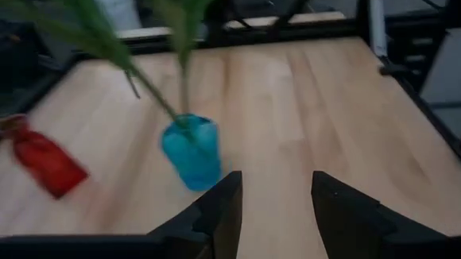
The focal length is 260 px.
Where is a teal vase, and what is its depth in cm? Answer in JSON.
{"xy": [191, 152], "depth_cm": 30.0}
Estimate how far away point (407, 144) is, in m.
0.372
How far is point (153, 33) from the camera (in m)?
0.726
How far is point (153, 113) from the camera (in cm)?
47.2
